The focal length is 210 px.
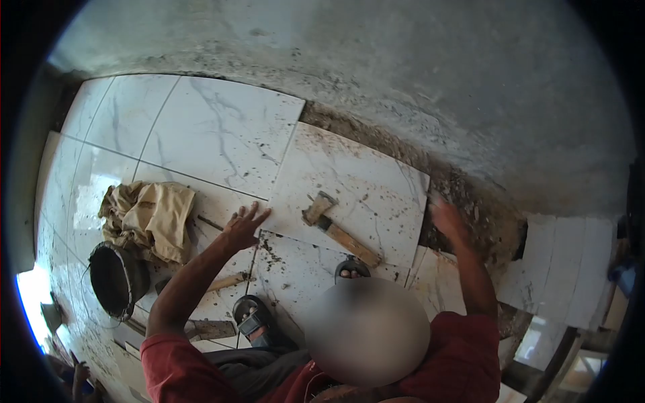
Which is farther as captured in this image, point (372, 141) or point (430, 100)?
point (372, 141)

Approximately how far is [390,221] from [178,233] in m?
0.628

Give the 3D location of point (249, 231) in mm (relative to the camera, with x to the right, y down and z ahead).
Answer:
(-189, 51, 470)

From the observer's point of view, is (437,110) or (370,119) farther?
(370,119)

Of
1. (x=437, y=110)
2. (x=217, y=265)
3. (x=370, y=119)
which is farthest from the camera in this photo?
(x=370, y=119)

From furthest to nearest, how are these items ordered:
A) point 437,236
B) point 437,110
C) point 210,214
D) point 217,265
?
1. point 437,236
2. point 210,214
3. point 437,110
4. point 217,265

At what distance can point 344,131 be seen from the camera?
631 millimetres

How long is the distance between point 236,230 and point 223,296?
262 millimetres

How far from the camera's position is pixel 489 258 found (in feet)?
2.768

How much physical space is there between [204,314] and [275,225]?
1.258 feet

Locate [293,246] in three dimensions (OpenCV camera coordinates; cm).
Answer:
(-9.9, 10.2, 57.7)

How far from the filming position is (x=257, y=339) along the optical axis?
0.479 meters

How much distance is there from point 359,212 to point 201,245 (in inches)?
19.36

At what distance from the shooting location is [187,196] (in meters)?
0.467

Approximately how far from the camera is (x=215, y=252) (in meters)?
0.364

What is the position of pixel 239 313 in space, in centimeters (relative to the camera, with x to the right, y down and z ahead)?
(-26.1, 30.4, 51.3)

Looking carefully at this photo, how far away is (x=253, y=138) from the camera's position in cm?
56.4

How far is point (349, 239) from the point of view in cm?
57.8

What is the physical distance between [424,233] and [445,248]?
15.3 cm

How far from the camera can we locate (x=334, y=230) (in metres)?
0.564

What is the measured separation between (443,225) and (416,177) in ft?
0.811

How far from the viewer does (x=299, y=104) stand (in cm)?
59.5

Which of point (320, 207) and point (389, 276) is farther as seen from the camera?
point (389, 276)
